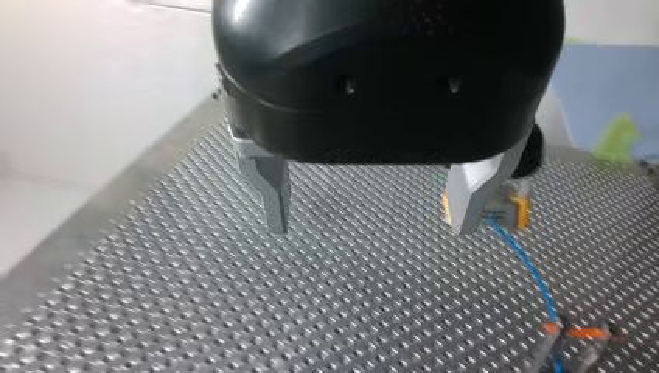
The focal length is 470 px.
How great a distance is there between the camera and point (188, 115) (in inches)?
31.00

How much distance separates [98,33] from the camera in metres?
1.38

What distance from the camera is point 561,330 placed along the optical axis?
0.804 feet

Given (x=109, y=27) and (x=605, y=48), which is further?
(x=109, y=27)

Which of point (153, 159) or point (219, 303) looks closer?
point (219, 303)

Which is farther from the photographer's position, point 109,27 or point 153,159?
point 109,27

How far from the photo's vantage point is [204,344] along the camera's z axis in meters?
0.41

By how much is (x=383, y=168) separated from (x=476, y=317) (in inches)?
11.72

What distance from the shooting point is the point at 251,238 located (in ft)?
1.76

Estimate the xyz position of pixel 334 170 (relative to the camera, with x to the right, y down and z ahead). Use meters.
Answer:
(0.000, -0.046, 0.691)

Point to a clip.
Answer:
[588, 333]

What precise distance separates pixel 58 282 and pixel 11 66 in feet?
4.52

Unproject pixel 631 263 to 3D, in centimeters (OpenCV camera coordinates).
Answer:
(36.1, 7.6, 57.6)

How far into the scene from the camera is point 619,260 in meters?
0.58

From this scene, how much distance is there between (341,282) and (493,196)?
7.55 inches

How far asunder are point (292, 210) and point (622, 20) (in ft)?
3.21

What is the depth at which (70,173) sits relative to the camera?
169.6 cm

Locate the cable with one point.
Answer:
(532, 268)

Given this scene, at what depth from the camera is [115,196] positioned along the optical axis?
57.5 centimetres
